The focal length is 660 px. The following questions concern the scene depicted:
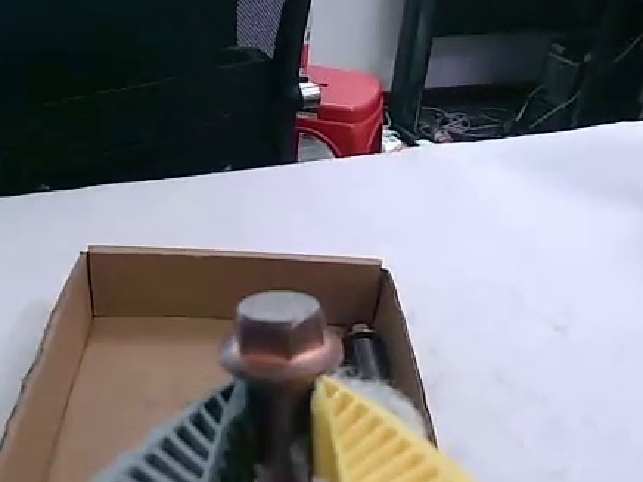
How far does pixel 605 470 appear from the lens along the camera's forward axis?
0.29 m

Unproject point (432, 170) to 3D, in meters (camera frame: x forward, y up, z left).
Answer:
(0.507, 0.053, -0.084)

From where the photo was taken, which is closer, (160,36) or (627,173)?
(627,173)

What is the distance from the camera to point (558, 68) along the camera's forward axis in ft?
6.30

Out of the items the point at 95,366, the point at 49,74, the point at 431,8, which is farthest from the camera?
the point at 431,8

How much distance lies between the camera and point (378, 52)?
6.495ft

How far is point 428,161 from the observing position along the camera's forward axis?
0.52 m

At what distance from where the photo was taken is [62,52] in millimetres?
695

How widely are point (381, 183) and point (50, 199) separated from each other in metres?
0.23

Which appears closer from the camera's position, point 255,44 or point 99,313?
point 99,313

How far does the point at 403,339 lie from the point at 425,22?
1.70m

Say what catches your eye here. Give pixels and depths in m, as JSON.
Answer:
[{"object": "copper bolt", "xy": [279, 348], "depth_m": 0.113}]

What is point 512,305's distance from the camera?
1.239 ft

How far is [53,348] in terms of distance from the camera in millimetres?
275

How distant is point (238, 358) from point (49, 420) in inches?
7.39

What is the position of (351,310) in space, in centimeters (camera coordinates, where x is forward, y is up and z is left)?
(34.8, -3.6, -1.6)

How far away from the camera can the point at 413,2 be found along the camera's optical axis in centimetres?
186.0

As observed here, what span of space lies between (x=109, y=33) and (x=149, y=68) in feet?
0.18
